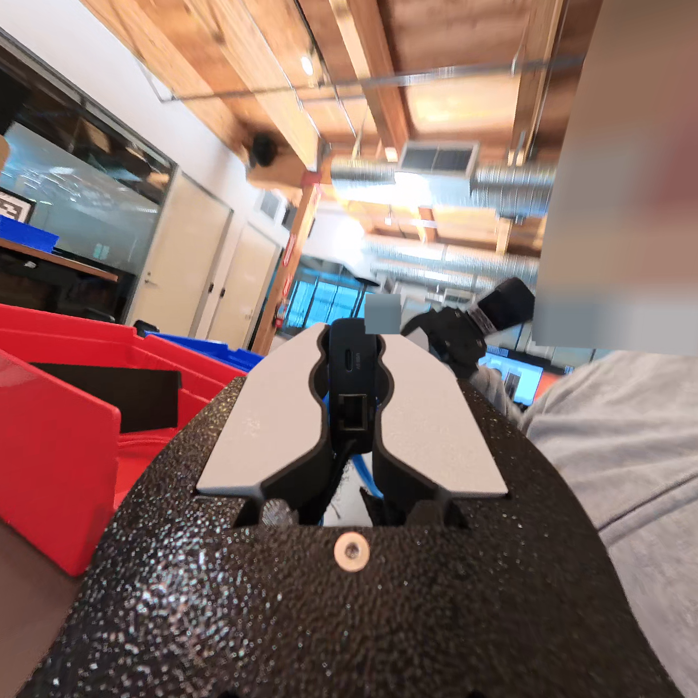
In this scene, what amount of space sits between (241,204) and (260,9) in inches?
93.89

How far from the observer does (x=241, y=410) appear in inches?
3.22

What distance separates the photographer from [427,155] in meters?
2.65

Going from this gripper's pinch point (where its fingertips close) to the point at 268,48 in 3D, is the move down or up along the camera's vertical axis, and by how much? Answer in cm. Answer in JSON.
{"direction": "up", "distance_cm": 291.9}

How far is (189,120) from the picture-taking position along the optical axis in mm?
3646

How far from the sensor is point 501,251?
181.54 inches

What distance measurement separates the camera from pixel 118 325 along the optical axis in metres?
0.41

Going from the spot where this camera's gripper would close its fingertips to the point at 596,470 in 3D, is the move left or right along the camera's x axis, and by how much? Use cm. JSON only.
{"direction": "right", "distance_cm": 17.0}

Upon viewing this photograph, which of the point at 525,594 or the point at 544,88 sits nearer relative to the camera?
the point at 525,594

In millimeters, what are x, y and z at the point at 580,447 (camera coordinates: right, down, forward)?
(178, 76, 226)

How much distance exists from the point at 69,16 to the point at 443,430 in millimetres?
4590

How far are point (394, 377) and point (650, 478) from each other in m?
0.19

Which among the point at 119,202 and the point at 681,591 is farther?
the point at 119,202

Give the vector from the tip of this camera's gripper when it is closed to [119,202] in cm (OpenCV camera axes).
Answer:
(-261.2, -165.9, 318.7)

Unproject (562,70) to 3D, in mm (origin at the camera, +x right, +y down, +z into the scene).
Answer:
(1621, -2115, 2222)

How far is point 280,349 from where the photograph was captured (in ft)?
0.35

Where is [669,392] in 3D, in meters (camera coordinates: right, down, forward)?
(0.223, 0.031, 0.204)

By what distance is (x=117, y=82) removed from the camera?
2977 millimetres

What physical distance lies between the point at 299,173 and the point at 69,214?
269.3 cm

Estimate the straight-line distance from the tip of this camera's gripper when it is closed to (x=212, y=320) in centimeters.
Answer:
525.4

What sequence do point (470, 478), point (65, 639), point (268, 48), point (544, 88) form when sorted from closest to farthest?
point (65, 639) < point (470, 478) < point (544, 88) < point (268, 48)

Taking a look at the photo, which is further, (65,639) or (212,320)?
(212,320)

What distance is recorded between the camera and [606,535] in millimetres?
162

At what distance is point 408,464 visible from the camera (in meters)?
0.07

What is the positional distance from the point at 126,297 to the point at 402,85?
12.873ft

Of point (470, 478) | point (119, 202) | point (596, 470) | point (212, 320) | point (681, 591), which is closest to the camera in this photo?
point (470, 478)

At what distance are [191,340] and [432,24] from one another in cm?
313.8
